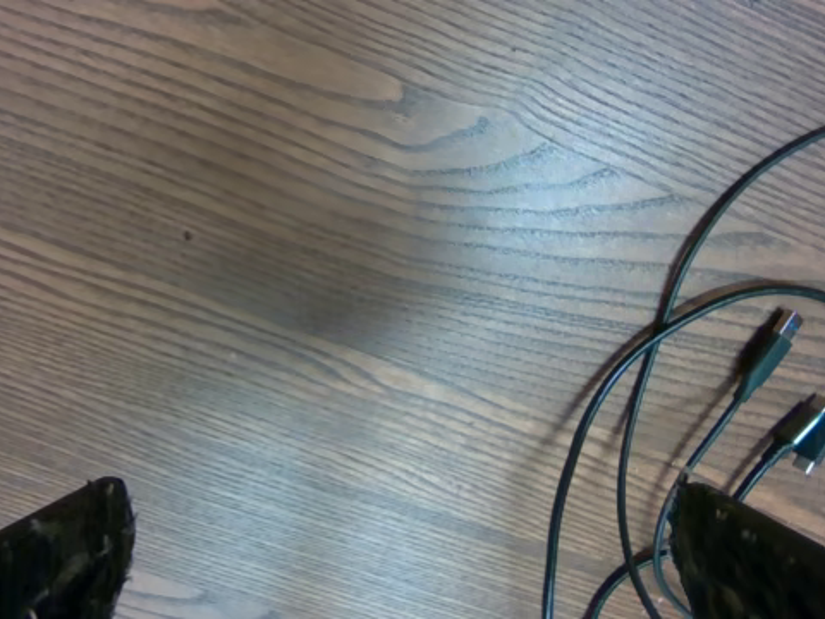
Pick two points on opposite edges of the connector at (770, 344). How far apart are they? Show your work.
Actual span ≈ 4.5 cm
Opposite edges: (737, 387), (795, 313)
Span in pixels = √((795 - 737)² + (387 - 313)²) = 94 px
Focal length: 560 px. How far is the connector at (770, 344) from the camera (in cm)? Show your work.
Distance from the camera = focal length × actual span / span in pixels = 560 × 4.5 / 94 = 26.8 cm
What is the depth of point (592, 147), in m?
0.25
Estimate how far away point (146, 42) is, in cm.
23.1
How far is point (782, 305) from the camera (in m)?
0.27
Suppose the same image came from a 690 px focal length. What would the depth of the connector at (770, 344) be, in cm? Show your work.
Distance from the camera = focal length × actual span / span in pixels = 690 × 4.5 / 94 = 33.0 cm
